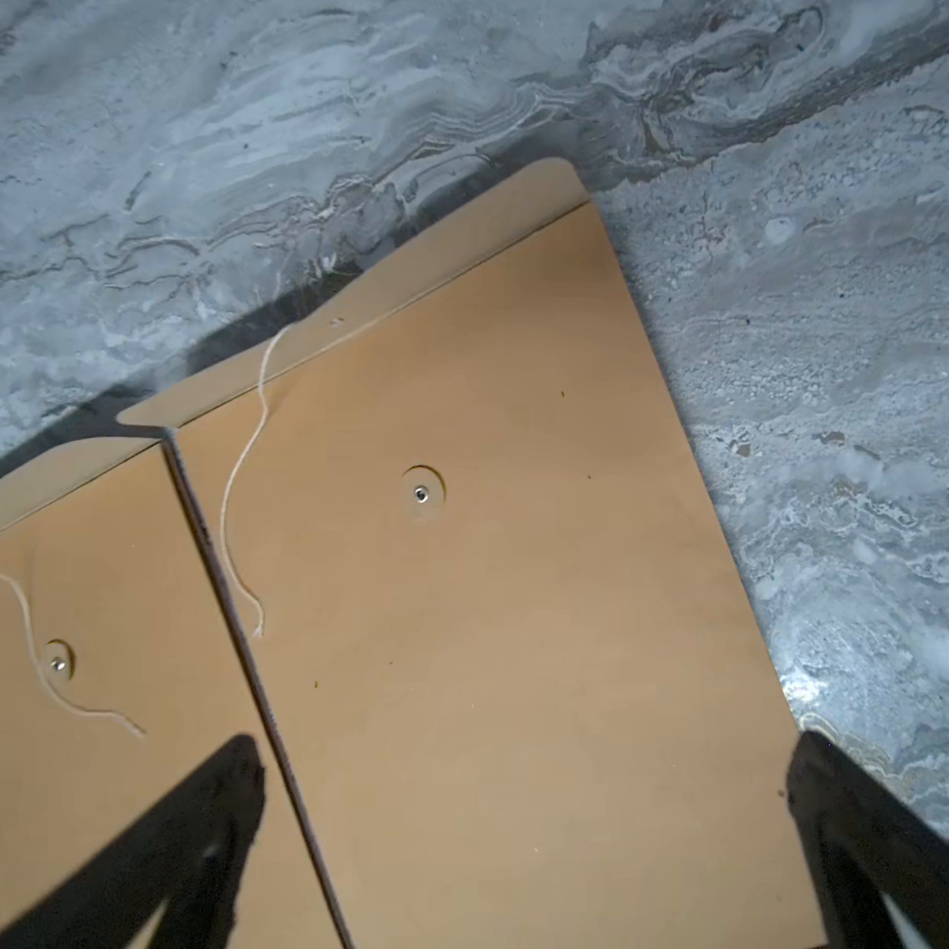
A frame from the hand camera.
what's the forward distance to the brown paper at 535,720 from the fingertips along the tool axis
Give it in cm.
10.9
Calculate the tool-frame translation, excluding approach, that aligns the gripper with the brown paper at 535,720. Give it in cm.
right: 0.1, then down: 12.2
